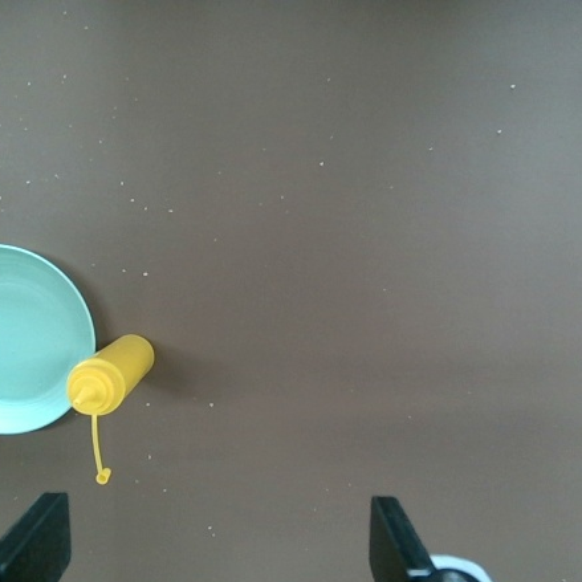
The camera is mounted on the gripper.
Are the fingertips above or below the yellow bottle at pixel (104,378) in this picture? Below
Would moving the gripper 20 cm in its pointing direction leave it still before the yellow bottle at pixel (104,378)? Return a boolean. True
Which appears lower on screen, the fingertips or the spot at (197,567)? The spot at (197,567)
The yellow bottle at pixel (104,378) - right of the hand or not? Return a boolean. False
